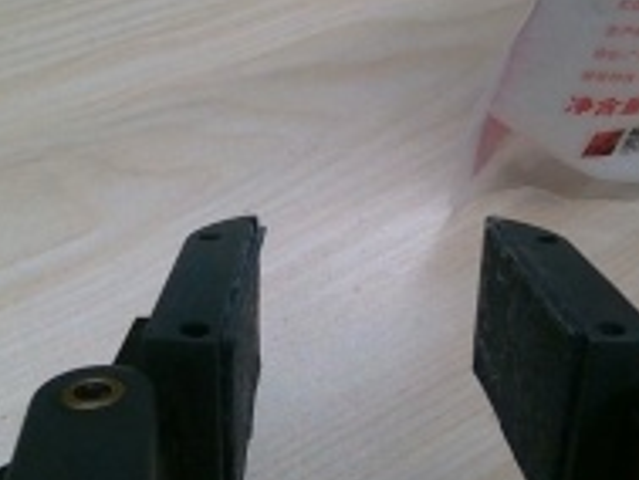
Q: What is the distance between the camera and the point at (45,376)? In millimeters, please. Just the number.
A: 153
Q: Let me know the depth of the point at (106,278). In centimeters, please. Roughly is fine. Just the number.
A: 17
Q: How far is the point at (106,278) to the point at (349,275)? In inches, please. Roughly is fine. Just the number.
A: 2
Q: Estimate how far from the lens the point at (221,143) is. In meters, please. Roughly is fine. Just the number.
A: 0.20
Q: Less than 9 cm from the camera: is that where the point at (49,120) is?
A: No.
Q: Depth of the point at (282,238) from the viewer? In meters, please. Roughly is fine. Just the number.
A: 0.18
